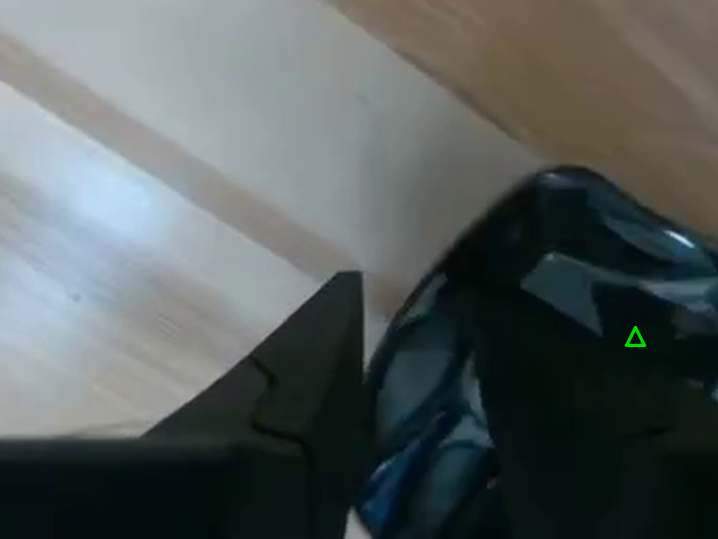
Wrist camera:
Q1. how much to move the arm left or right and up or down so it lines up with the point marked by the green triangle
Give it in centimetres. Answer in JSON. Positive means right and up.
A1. {"right_cm": 3.2, "up_cm": -0.2}

